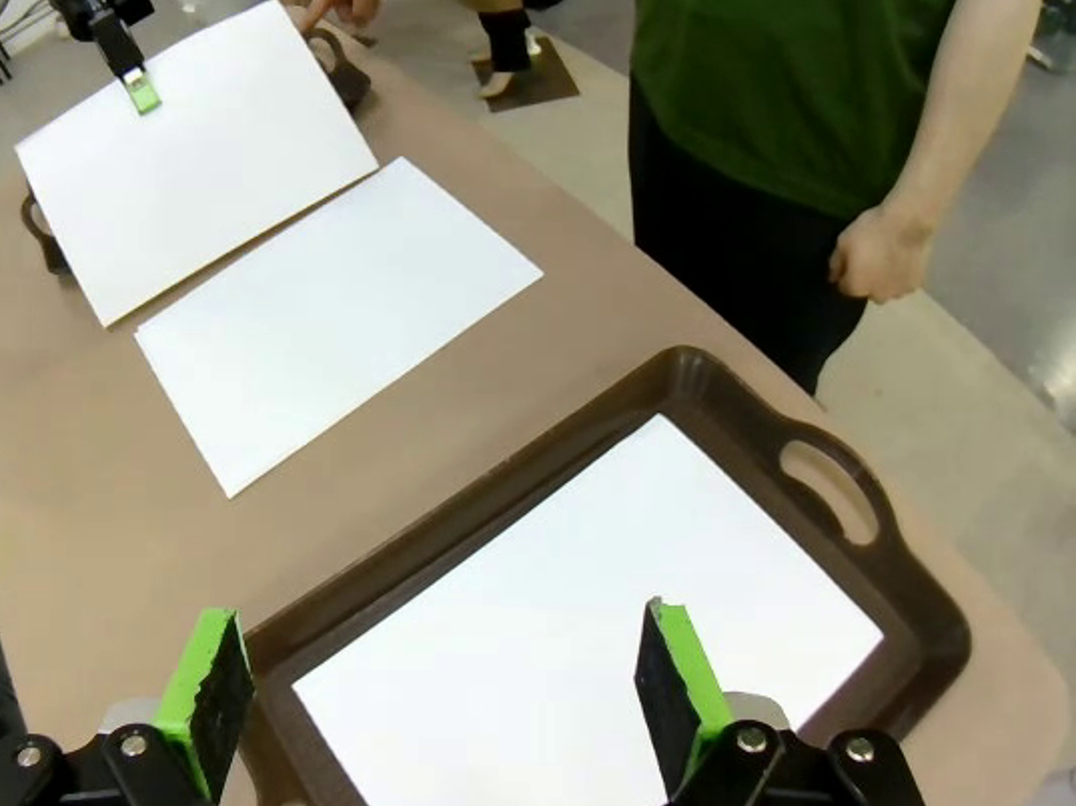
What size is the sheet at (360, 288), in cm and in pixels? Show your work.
Physical size ≈ 29.5 cm
Edge pixels: (181, 414), (468, 213)
Size in the image = √((468 − 181)² + (414 − 213)²) = 350 px
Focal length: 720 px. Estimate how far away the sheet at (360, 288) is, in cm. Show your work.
Depth = focal length × physical size ÷ size in the image = 720 × 29.5 ÷ 350 = 60.7 cm
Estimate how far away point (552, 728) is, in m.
0.377
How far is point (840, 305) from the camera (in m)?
0.718
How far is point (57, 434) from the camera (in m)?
0.574
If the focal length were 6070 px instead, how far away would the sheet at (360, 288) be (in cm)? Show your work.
Depth = focal length × physical size ÷ size in the image = 6070 × 29.5 ÷ 350 = 511.6 cm
